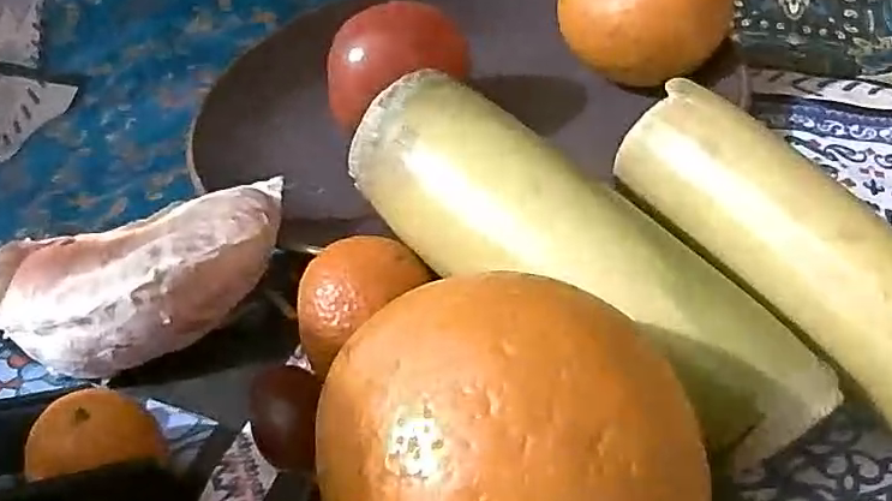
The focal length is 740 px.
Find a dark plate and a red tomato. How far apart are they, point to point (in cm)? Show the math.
Dark plate: pixel (263, 123), depth ≈ 25.8 cm
Red tomato: pixel (389, 42), depth ≈ 21.7 cm
Offset in the image plane ≈ 5.5 cm
Depth offset = 25.8 - 21.7 = 4.1 cm
Total distance = √(offset in the image plane² + depth offset²) = √(5.5² + 4.1²) = 6.9 cm
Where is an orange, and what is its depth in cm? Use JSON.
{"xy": [516, 497], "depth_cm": 8.3}
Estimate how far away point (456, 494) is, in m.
0.09
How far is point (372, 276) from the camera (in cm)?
15.5
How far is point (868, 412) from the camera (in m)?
0.15
